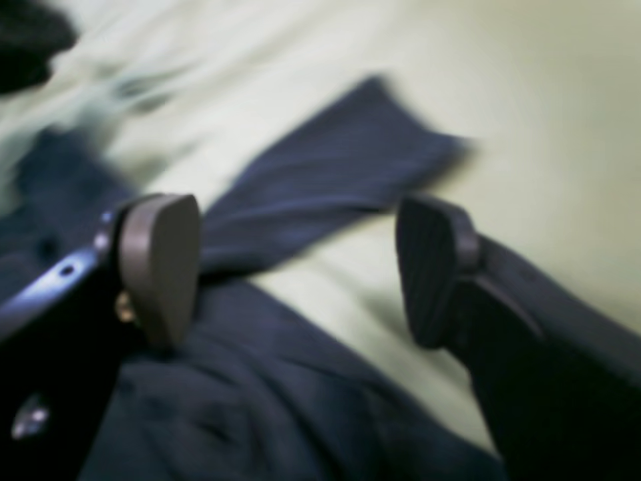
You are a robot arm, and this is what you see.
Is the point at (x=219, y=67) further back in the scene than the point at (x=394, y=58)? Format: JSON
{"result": true}
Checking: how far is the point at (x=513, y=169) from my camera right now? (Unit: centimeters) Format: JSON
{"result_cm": 18.9}
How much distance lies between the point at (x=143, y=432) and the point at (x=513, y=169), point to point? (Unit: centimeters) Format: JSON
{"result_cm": 23.5}
